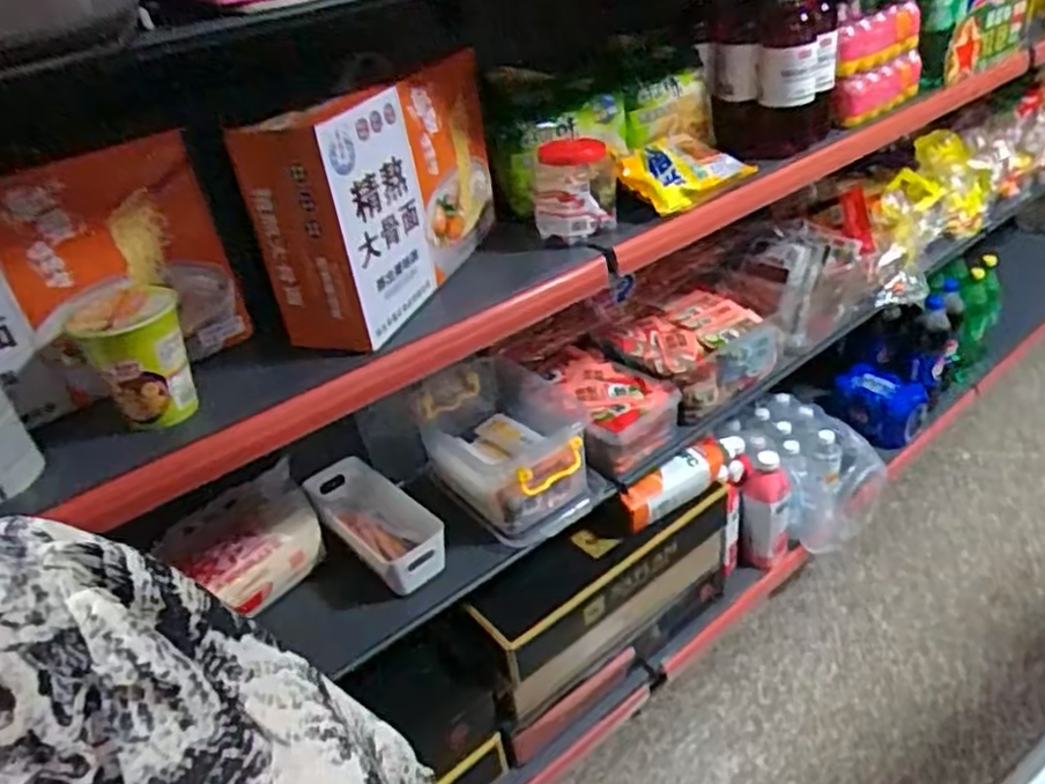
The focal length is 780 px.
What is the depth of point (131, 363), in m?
0.700
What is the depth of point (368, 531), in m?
1.073
